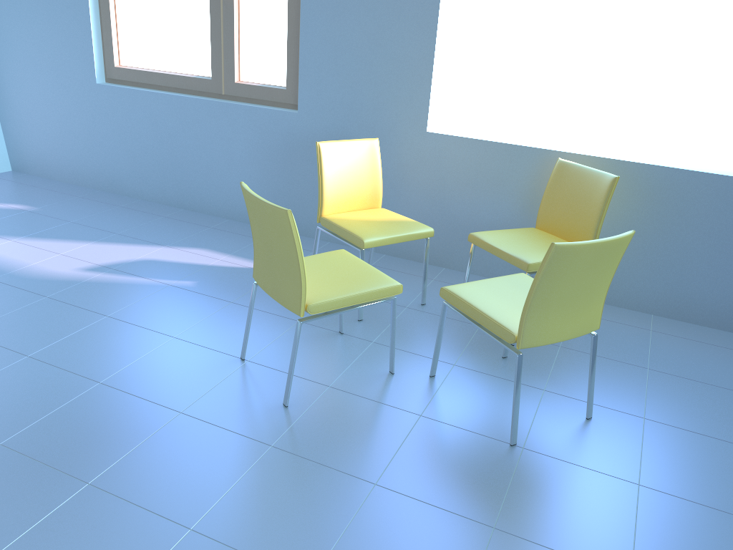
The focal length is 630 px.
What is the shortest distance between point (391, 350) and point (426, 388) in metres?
0.19

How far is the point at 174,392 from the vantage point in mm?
2207

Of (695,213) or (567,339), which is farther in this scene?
(695,213)

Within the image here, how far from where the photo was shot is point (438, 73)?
321cm

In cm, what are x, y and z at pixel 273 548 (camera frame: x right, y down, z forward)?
(-23, 69, 161)

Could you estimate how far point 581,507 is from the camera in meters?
1.82

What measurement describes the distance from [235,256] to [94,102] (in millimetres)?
1628

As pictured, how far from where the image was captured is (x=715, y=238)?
112 inches

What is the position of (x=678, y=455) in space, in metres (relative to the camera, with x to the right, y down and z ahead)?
(1.02, 0.59, 2.07)

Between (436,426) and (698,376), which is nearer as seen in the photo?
(436,426)

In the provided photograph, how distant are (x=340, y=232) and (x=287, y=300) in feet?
2.52

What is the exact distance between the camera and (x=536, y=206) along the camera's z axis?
3.14m

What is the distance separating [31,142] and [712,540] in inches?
181

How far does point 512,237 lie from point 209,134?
6.53ft

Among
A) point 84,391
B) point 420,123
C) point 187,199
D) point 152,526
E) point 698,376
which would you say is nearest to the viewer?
point 152,526

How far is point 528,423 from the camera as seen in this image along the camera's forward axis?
218 centimetres

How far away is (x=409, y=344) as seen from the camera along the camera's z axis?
263cm

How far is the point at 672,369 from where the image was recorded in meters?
2.59

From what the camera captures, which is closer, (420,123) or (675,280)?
(675,280)

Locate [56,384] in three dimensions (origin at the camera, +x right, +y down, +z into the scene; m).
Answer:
(-1.07, 0.38, 2.20)

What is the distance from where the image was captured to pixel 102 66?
4059mm

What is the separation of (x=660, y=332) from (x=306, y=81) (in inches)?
86.1

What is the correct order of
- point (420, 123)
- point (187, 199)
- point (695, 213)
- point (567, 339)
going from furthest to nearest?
1. point (187, 199)
2. point (420, 123)
3. point (695, 213)
4. point (567, 339)
